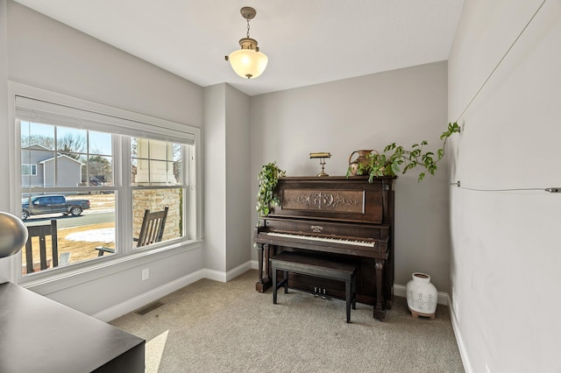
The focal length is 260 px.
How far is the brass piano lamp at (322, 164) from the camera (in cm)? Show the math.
Endpoints: (320, 152), (320, 176)
Real size ≈ 29.9 cm
Apparent size = 176 - 152 = 24 px
Depth = focal length * real size / apparent size = 260 * 29.9 / 24 = 323.9 cm
